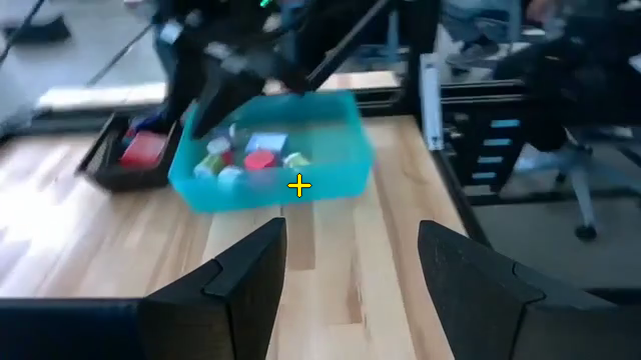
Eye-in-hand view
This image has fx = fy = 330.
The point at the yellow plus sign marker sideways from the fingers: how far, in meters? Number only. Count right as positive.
-0.040
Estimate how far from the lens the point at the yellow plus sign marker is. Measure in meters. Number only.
0.416
